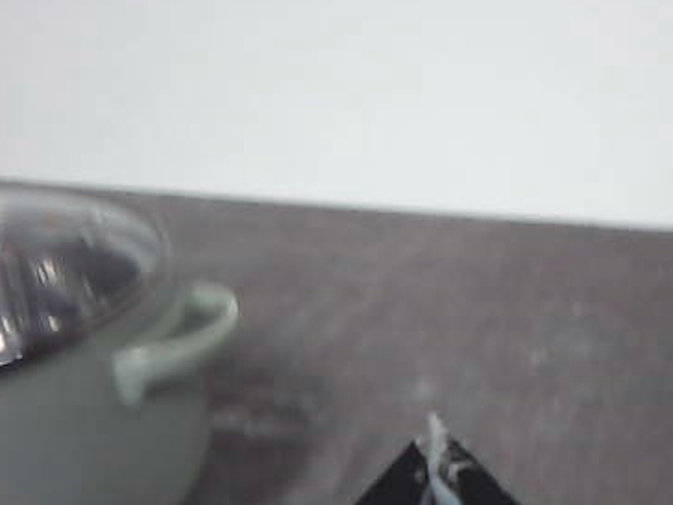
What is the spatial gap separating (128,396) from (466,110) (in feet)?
1.76

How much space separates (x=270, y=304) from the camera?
67.9 centimetres

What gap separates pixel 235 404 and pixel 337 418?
0.07m

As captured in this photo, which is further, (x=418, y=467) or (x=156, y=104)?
(x=156, y=104)

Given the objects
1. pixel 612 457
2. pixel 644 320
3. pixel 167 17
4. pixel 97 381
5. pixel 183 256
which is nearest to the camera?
pixel 97 381

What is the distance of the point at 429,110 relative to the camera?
82.7cm

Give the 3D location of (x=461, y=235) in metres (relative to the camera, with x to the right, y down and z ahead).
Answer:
(0.119, -0.016, 0.789)

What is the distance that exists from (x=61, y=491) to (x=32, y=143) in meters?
0.76

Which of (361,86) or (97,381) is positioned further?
(361,86)

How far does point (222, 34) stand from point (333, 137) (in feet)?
0.49

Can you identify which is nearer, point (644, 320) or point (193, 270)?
point (644, 320)

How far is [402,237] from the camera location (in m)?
0.80

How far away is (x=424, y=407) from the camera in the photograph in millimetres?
520

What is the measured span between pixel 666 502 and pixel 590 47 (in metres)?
0.46

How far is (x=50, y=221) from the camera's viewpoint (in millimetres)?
485

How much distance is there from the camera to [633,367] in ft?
1.78

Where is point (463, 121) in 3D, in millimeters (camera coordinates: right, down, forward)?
(124, -129, 817)

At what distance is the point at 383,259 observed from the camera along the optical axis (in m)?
0.75

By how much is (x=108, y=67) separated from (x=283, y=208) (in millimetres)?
246

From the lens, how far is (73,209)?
1.577ft

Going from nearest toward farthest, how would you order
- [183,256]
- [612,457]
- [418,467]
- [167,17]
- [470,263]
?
[418,467] → [612,457] → [470,263] → [183,256] → [167,17]

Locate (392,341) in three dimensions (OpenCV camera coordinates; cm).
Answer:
(4.1, 6.5, 60.6)

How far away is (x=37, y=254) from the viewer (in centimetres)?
48.8
